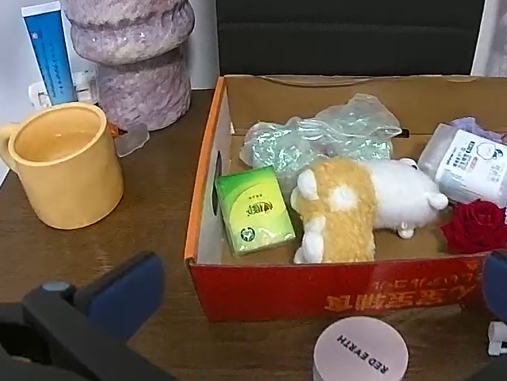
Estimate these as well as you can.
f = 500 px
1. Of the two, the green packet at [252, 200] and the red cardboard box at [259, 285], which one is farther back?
the green packet
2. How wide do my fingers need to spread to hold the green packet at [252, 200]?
5.0 centimeters
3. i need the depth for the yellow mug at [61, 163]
36.9 centimeters
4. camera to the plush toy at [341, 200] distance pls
36.2 centimeters
